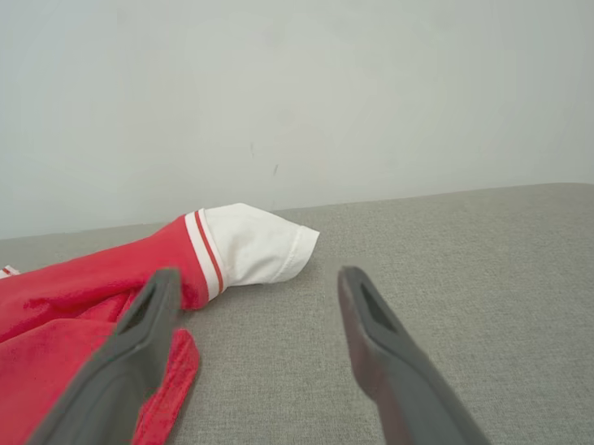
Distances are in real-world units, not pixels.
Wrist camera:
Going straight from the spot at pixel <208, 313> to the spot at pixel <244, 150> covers 0.35m.
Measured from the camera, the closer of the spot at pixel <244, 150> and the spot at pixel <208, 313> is the spot at pixel <208, 313>.
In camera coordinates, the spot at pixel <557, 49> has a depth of 0.55m.
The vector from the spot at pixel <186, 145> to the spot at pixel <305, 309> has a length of 0.40m.
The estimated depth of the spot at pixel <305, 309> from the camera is 0.31m.
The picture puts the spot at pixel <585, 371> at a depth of 0.25m.
